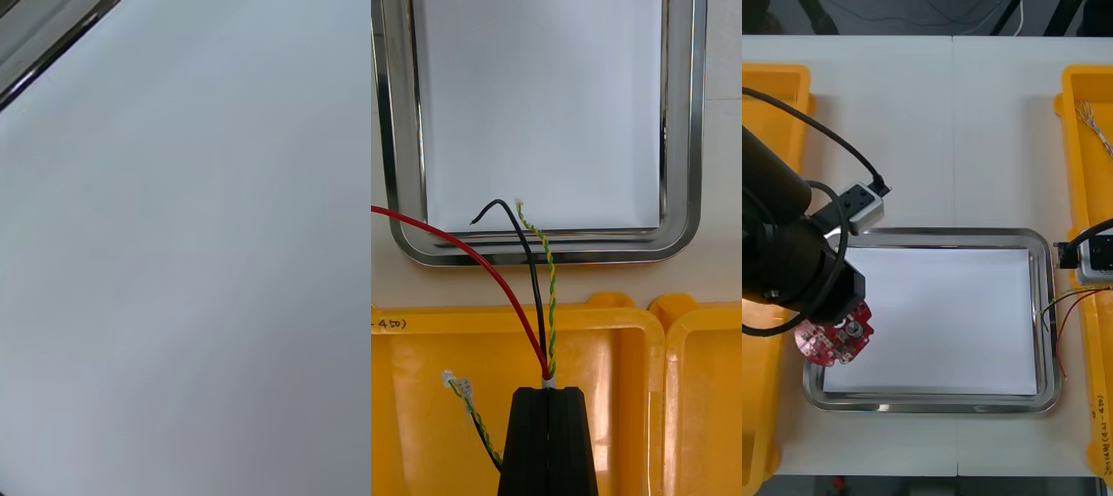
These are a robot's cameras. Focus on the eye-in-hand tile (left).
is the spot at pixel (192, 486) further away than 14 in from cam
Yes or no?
No
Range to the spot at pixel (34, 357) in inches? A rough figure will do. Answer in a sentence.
Relative to the camera, the spot at pixel (34, 357) sits at a depth of 8 in.
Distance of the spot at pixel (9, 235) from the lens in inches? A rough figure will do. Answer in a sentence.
By my estimate, the spot at pixel (9, 235) is 8 in from the camera.
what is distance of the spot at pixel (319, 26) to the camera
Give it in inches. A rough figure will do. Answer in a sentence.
By my estimate, the spot at pixel (319, 26) is 9 in from the camera.
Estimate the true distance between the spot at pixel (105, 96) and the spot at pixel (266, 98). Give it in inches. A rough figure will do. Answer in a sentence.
The distance separating the spot at pixel (105, 96) and the spot at pixel (266, 98) is roughly 2 in.
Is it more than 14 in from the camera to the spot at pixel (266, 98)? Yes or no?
No
